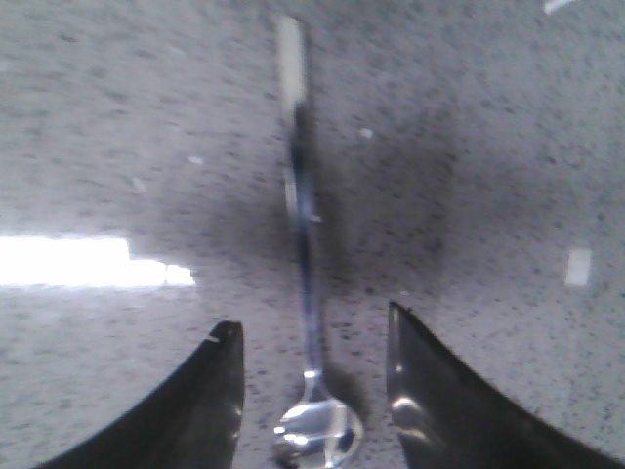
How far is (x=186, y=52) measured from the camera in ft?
0.551

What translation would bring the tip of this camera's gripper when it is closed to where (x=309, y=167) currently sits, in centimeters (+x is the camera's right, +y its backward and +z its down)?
(-0.3, -6.3, -5.3)

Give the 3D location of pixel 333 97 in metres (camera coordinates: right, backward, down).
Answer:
(0.009, -0.178, -0.047)

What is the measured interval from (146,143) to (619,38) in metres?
0.187

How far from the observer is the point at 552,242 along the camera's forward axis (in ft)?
0.663

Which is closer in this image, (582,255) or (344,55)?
(344,55)

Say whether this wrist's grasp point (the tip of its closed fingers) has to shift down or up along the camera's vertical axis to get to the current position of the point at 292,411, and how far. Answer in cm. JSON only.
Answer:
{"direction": "down", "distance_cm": 4.5}

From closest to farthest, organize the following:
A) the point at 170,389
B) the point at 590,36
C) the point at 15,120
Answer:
the point at 170,389 < the point at 15,120 < the point at 590,36

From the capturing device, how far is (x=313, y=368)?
0.196m

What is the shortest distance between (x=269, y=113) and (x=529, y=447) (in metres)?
0.139

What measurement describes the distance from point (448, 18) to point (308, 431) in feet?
0.562

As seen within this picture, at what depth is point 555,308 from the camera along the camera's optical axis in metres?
0.207

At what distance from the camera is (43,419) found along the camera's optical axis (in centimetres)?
18.2

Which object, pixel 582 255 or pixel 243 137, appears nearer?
pixel 243 137

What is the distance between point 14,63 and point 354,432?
0.188 meters

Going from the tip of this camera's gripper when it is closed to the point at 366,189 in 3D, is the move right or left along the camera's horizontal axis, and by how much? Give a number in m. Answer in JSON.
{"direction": "right", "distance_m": 0.019}

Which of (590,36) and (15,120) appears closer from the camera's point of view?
(15,120)

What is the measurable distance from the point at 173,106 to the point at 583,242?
0.571ft

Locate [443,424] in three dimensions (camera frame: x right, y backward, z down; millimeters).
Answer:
(21, -76, 32)

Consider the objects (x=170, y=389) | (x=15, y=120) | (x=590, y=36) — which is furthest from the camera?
(x=590, y=36)

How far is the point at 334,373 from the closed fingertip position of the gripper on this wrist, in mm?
86

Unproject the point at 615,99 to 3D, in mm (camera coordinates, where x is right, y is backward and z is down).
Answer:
(123, -195, -50)

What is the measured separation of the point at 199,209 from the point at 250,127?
0.116 feet

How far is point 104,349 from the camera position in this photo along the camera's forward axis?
181mm

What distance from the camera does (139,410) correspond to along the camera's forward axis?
0.077 metres

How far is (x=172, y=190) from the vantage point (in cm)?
17.5

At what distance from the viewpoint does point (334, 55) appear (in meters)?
0.176
